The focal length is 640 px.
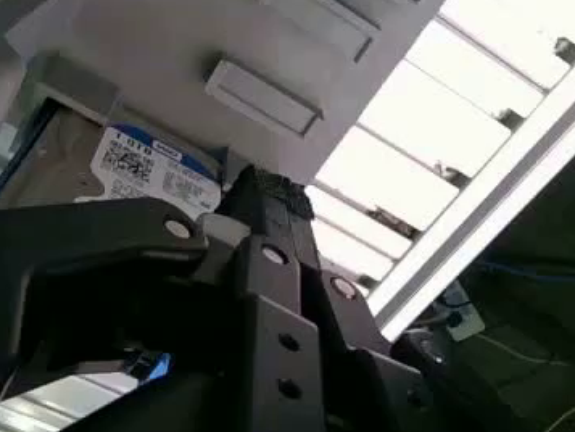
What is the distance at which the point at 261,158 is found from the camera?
33.1cm

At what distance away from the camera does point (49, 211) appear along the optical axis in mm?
96

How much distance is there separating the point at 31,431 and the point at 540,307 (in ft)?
4.048

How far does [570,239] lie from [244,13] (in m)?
1.214

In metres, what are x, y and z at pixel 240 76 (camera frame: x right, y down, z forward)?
(-0.022, -0.065, 0.301)

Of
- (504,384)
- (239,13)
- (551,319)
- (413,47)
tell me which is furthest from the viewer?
(504,384)

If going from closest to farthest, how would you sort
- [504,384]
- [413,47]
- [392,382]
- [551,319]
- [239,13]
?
1. [392,382]
2. [239,13]
3. [413,47]
4. [551,319]
5. [504,384]

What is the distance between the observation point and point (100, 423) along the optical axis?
7.2cm

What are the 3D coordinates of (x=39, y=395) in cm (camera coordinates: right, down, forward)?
(-17.0, 12.3, 41.8)

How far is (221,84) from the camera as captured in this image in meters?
0.301

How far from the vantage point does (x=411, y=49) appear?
31.8 cm

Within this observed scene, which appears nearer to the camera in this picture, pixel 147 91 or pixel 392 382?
pixel 392 382

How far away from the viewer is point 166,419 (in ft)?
0.255

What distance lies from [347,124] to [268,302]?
0.235 metres

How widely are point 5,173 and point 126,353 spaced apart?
0.498 feet

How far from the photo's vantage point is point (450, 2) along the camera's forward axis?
308 mm

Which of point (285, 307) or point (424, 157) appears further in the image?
point (424, 157)

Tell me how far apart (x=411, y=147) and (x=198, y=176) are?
0.117 meters

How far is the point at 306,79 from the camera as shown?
1.019ft

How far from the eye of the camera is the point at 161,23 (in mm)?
293

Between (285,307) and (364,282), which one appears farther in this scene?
(364,282)

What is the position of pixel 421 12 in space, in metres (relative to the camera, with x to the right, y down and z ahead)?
(0.060, -0.092, 0.300)

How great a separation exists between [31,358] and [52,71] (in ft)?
0.711
